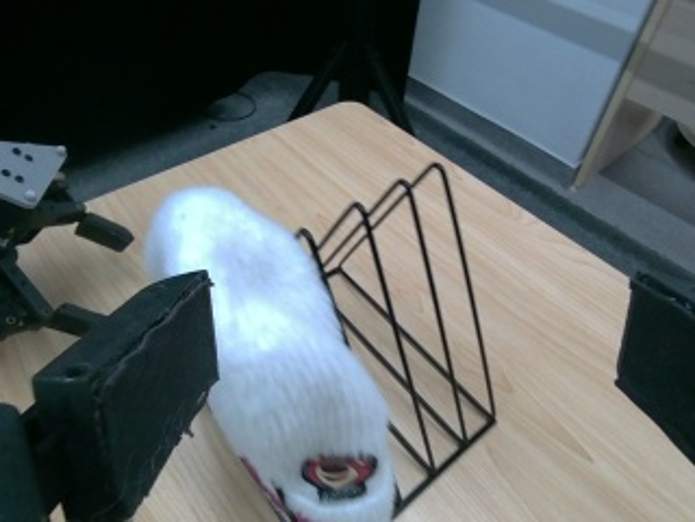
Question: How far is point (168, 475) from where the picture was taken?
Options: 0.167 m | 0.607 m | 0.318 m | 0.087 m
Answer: 0.318 m

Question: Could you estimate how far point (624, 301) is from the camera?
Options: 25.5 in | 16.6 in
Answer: 16.6 in

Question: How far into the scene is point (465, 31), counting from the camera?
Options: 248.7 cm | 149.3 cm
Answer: 149.3 cm

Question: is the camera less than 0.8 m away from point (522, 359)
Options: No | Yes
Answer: Yes

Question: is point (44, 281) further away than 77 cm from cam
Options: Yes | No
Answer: No

